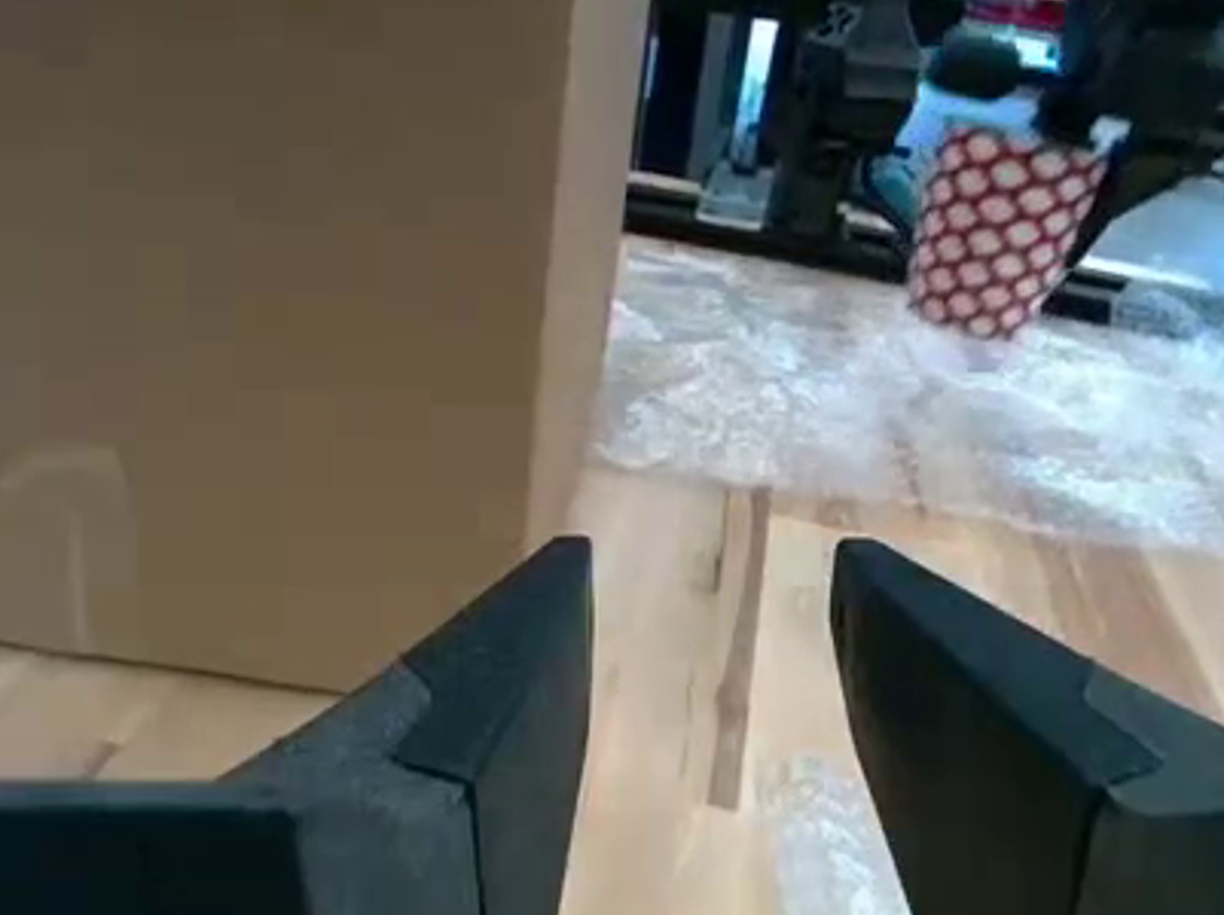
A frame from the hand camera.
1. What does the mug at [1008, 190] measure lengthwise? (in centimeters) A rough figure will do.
Approx. 11 centimeters
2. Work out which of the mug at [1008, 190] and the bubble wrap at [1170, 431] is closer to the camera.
The mug
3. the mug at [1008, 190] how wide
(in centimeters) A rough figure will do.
Approx. 8 centimeters
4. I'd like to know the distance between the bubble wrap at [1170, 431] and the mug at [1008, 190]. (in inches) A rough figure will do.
Approx. 8 inches
